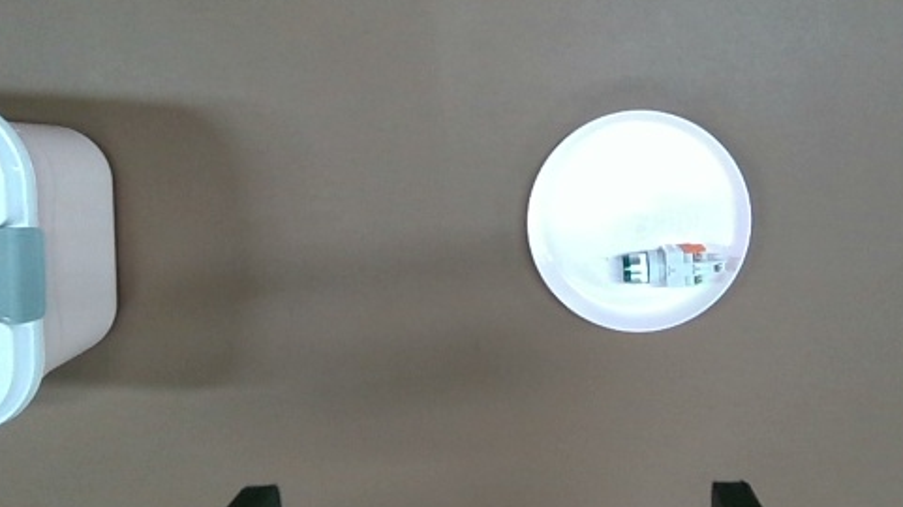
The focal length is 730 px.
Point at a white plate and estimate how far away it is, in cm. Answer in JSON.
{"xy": [635, 181], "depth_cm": 60.9}
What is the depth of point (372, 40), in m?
0.61
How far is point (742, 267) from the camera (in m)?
0.62
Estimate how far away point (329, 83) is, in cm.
61.3
